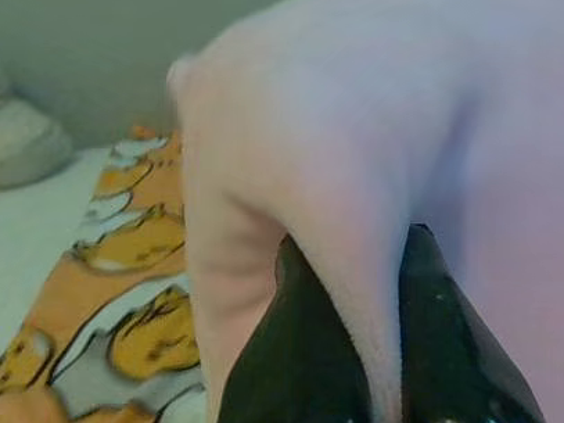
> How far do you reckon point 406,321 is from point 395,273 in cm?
0.6 centimeters
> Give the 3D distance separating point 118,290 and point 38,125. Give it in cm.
51.2 centimeters
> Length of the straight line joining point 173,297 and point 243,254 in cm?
52.5 centimeters
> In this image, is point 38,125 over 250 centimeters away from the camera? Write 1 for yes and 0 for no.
0
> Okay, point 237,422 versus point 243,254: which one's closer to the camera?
point 237,422
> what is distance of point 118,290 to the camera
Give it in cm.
63.6 centimeters
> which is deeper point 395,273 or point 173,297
point 173,297
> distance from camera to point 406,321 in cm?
6.6 centimeters
